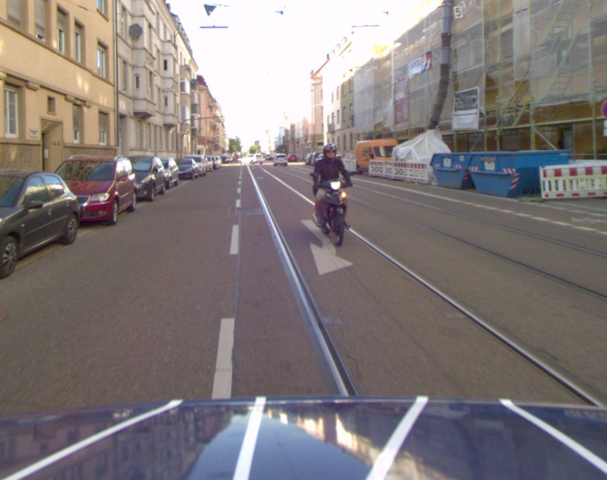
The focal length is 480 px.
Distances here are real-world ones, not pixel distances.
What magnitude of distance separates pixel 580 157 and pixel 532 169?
2.03m

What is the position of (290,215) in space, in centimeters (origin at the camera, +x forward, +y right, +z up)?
(1260, -41, 67)

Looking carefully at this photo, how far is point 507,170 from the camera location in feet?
53.7

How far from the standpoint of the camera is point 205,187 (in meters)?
24.2

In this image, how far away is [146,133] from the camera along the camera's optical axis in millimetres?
32851

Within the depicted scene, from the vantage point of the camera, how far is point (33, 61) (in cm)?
1442

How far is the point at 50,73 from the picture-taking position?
15.7 metres

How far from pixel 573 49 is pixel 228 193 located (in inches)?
537

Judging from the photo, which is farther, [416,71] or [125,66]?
[416,71]

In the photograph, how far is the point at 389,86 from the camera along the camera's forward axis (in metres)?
41.3

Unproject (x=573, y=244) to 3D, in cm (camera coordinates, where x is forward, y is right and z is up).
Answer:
(886, 462, 0)

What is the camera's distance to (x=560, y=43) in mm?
16413

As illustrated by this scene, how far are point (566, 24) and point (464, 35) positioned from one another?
5.01 meters

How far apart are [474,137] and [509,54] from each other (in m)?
4.38

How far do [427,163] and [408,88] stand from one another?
35.2ft

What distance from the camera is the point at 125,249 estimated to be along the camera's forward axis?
28.9ft

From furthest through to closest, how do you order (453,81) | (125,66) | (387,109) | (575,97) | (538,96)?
(387,109) > (125,66) > (453,81) > (538,96) > (575,97)

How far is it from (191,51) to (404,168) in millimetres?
42777

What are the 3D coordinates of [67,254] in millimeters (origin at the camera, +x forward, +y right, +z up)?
(8523, -4340, -247)

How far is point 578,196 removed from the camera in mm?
14796

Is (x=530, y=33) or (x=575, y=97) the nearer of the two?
(x=575, y=97)

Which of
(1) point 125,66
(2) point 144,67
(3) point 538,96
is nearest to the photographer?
(3) point 538,96

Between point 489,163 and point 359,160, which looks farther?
point 359,160
